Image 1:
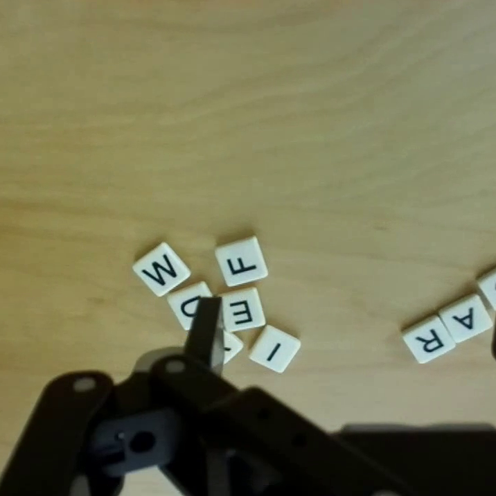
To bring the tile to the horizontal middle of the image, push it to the left.
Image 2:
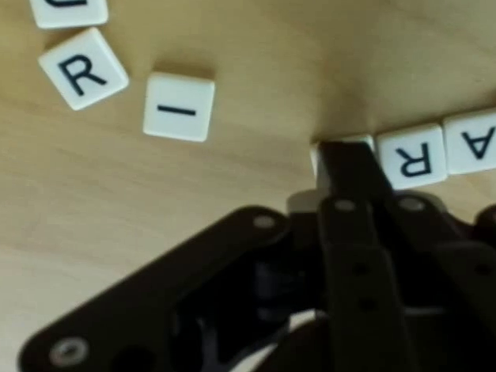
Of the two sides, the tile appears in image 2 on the left.
